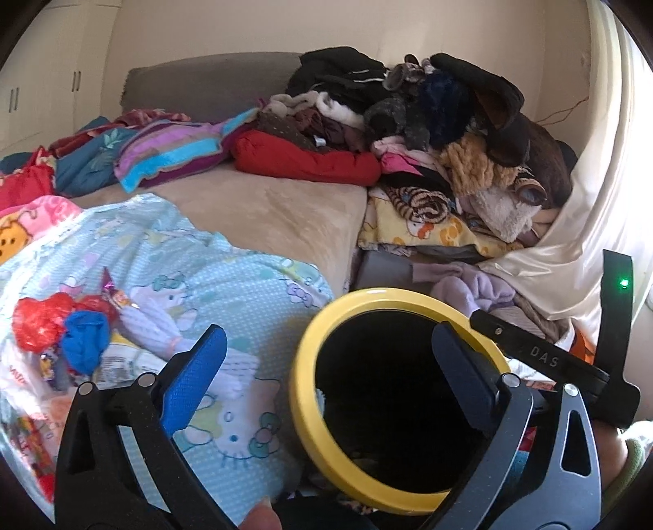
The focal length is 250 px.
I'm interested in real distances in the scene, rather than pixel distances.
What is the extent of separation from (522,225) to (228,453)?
3.026ft

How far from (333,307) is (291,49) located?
175.5 centimetres

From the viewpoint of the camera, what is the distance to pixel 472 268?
690 mm

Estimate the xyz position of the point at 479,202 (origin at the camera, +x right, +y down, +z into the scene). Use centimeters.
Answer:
(52.8, -21.3, 73.6)

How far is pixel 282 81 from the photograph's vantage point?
1.162 metres

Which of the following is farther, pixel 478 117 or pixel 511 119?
pixel 478 117

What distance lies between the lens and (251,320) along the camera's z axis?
0.276 meters

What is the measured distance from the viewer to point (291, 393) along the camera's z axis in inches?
7.23

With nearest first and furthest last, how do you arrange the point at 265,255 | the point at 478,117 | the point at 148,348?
1. the point at 148,348
2. the point at 265,255
3. the point at 478,117

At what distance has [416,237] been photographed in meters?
0.826

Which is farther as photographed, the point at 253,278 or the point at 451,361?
the point at 253,278

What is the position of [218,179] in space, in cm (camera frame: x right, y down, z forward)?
(-33.1, -26.2, 68.8)

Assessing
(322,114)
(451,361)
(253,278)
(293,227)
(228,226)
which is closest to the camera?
(451,361)

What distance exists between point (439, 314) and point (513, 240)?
60.8 centimetres

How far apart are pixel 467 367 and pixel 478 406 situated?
0.016 metres

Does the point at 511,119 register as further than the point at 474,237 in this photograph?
No

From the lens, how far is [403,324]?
0.327 metres

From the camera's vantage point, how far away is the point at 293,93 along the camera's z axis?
0.863 meters

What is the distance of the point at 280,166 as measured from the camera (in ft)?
2.463

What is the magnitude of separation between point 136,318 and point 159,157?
1.922ft

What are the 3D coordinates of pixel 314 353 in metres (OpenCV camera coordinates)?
(-0.011, 0.080, 0.219)

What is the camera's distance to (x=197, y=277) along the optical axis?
0.303 m

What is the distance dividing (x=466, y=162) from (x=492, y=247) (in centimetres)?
32.0
